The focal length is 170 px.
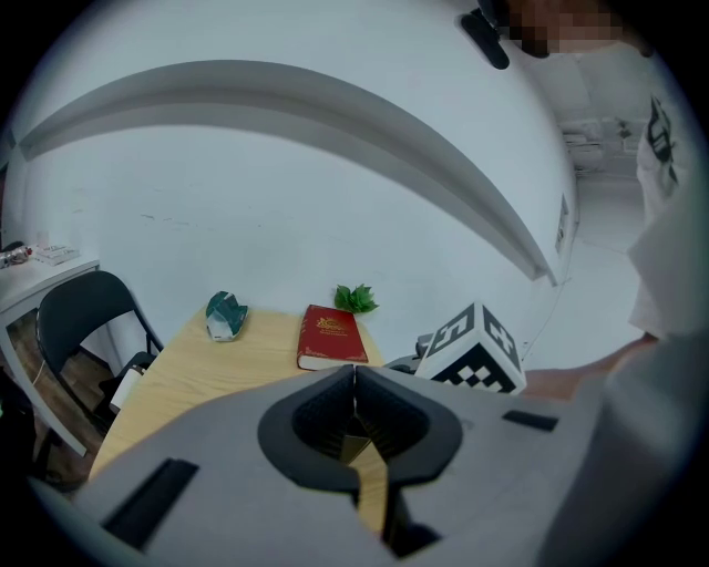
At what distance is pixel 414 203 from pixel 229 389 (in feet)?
2.691

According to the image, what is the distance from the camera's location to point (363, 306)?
66.3 cm

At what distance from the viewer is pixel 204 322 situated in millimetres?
397

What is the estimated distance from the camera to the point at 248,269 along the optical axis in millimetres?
532

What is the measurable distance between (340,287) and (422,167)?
59.4 cm

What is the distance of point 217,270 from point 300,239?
0.326 m

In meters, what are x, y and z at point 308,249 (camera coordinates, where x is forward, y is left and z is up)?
(0.572, 0.164, 0.117)

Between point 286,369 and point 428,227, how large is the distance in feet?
2.400

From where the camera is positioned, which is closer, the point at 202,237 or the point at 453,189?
the point at 202,237

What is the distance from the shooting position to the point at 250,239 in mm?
505

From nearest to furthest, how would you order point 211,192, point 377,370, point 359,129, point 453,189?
point 377,370 < point 211,192 < point 359,129 < point 453,189

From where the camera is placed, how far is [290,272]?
579 mm

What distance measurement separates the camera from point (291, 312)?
62.5 centimetres

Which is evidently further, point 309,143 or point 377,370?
point 309,143

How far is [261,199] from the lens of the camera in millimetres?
475

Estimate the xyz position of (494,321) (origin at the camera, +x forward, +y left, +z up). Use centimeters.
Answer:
(12.2, -12.5, -3.5)

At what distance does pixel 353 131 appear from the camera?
469 mm

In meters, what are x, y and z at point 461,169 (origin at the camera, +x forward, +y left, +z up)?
(0.533, -0.430, 0.458)

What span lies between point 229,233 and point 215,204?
0.369 feet

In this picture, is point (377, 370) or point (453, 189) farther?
point (453, 189)

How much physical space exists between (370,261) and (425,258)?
0.884ft

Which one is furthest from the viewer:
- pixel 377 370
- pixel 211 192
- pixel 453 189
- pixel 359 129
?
pixel 453 189

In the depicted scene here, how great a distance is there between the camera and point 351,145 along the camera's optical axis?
48.8 cm
